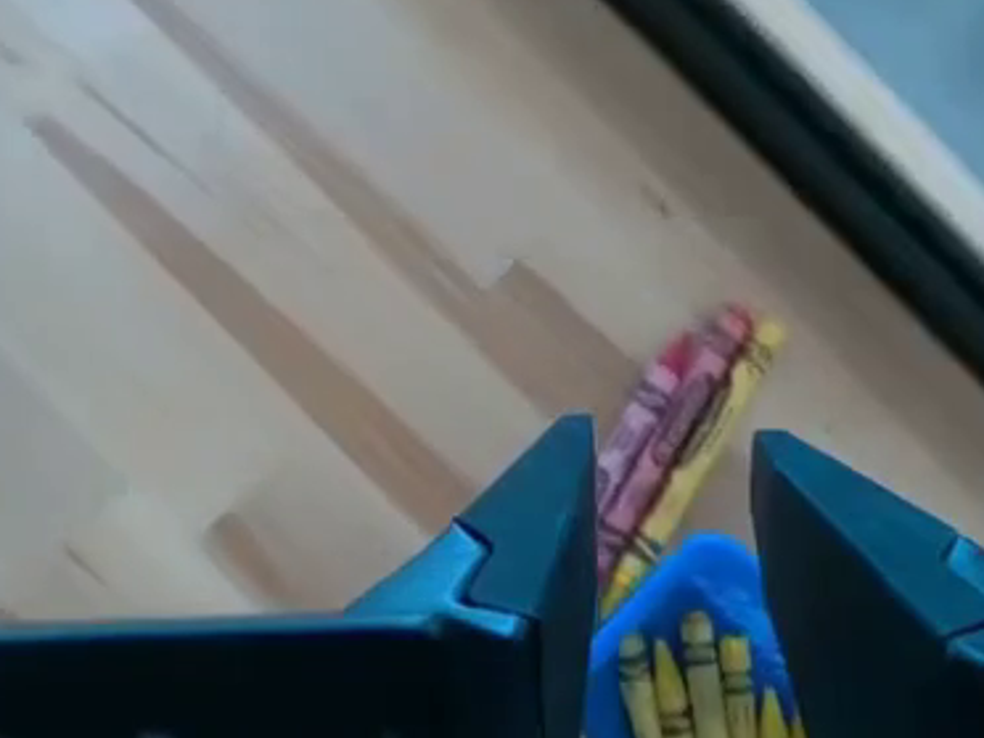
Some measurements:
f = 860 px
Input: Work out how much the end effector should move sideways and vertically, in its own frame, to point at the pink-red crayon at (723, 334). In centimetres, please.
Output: right 2.0; down 3.5
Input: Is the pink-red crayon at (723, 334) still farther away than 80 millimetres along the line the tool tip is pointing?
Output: yes
